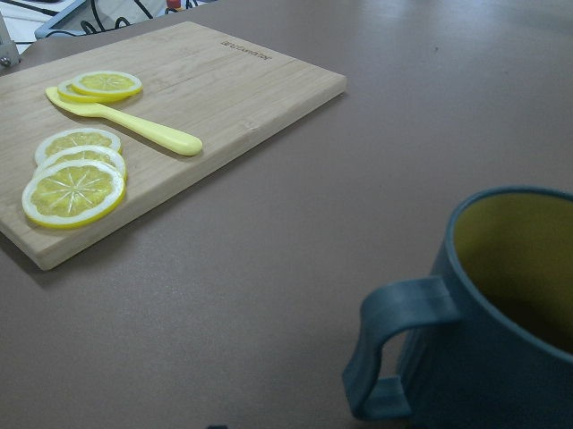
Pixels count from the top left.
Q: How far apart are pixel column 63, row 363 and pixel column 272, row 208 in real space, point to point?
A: 15.5cm.
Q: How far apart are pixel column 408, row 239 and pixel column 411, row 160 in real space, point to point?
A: 9.7cm.
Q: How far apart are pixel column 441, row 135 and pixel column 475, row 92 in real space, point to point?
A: 11.5cm.
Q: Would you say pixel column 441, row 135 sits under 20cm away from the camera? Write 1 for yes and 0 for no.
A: 0
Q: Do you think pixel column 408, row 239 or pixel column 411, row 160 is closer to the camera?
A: Pixel column 408, row 239.
